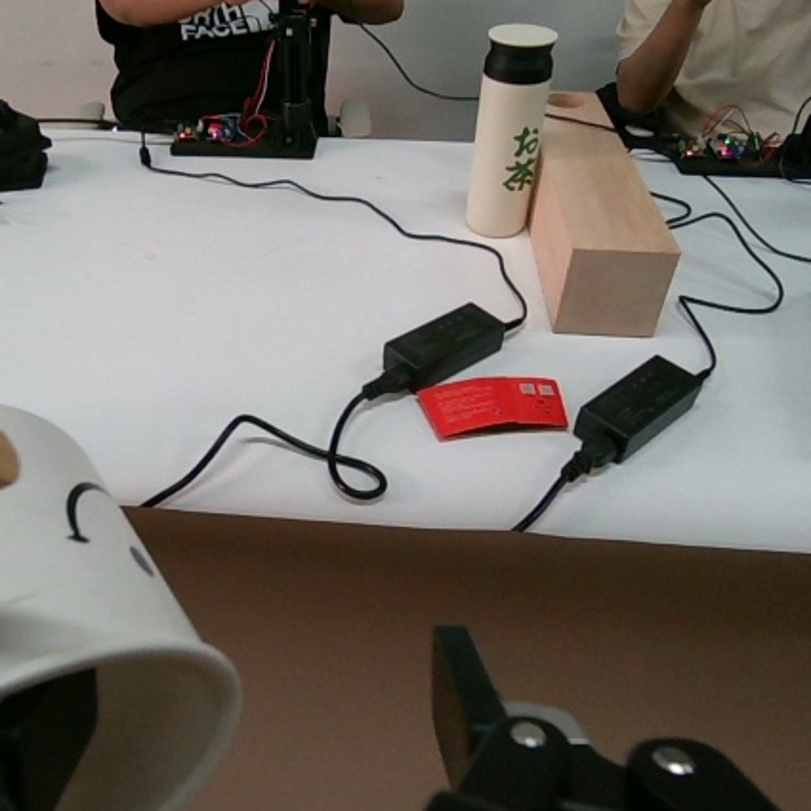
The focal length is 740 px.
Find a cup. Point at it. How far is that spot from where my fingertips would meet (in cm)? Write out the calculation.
Where the fingertips would meet: pixel (265, 656), depth ~ 16.4 cm
Cup: pixel (516, 86), depth ~ 73.0 cm
Ahead = object depth - fingertip depth = 73.0 - 16.4 = 56.6 cm
Right of the fingertips ~ 21.3 cm
Down from the fingertips ~ -35.0 cm
Straight-line distance = sqrt(ahead**2 + right**2 + down**2) = sqrt(56.6**2 + 21.3**2 + (-35.0)**2) = 69.9 cm
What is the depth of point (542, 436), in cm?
58.9
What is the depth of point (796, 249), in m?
0.81
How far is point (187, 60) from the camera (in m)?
1.32
